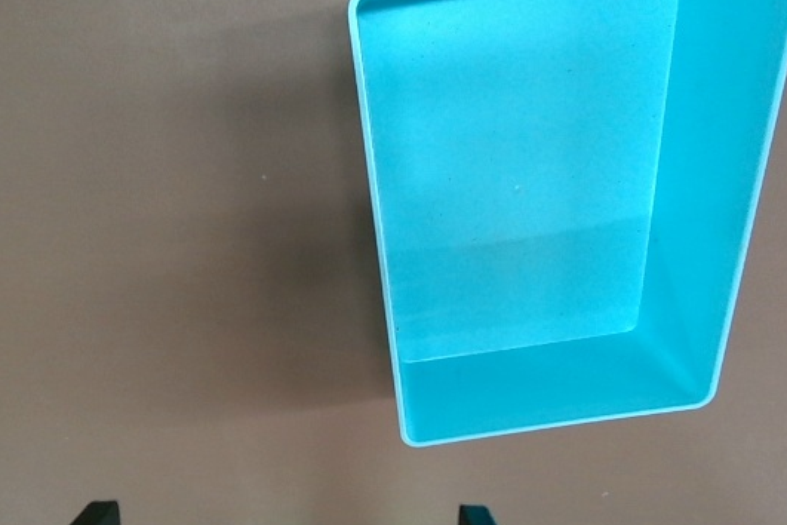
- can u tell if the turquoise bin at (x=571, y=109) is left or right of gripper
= right
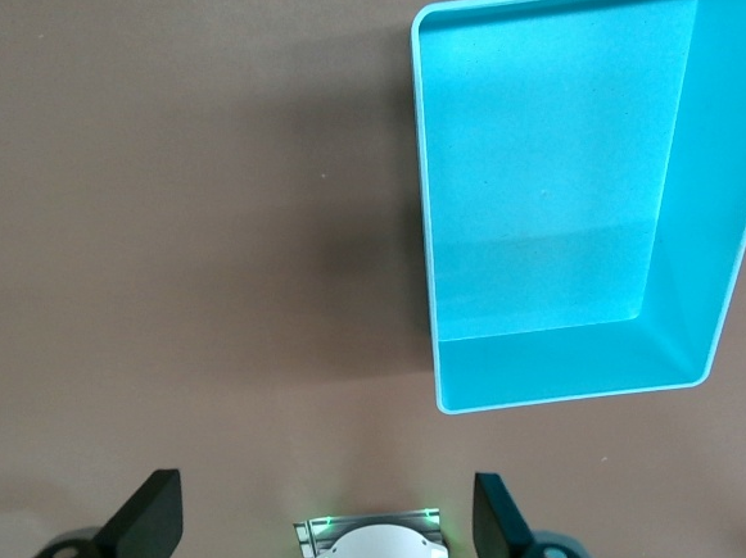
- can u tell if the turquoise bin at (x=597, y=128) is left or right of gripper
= right
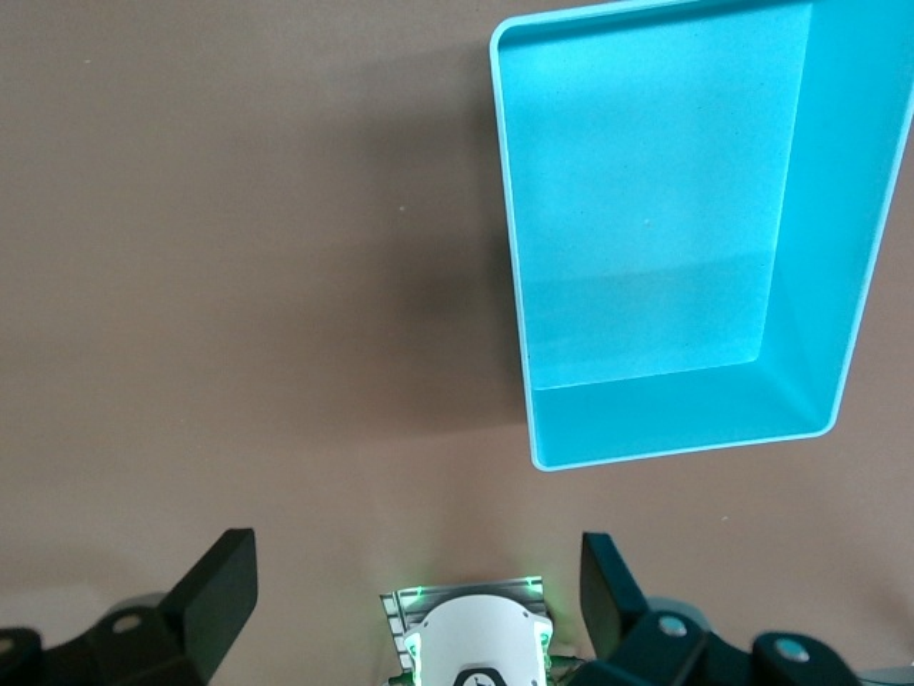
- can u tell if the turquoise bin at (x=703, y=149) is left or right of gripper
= right
